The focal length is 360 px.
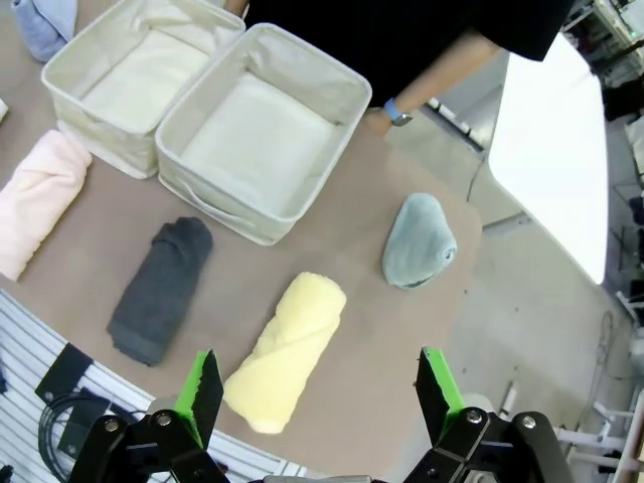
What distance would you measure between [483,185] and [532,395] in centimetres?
138.1

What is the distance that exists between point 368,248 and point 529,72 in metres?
0.973

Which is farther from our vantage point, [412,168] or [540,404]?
[540,404]

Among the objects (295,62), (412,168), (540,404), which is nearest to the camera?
(295,62)

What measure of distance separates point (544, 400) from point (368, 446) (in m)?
2.104

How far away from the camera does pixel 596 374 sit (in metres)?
2.245

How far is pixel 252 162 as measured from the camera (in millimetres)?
587

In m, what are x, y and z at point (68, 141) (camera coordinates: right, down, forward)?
(-0.375, -0.160, 0.431)

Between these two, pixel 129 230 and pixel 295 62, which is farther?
pixel 295 62

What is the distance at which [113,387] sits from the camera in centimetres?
56.4

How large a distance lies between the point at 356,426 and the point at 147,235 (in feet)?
1.494

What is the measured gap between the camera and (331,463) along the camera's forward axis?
537 mm

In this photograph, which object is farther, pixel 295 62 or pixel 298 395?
pixel 295 62

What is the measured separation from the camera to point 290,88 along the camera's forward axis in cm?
60.6

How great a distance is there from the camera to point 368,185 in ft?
2.158

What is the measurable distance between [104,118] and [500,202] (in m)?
2.193

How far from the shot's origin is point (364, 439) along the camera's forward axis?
565mm

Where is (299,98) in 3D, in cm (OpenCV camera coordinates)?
(-4.3, -27.4, 62.3)

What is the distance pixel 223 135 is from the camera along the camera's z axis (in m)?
0.578

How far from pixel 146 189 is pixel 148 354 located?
255 millimetres

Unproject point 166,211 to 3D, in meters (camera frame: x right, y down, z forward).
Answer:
(-0.240, -0.058, 0.526)

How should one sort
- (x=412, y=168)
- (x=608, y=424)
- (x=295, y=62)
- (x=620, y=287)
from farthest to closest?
(x=620, y=287), (x=608, y=424), (x=412, y=168), (x=295, y=62)

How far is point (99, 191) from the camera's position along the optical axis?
0.493 m
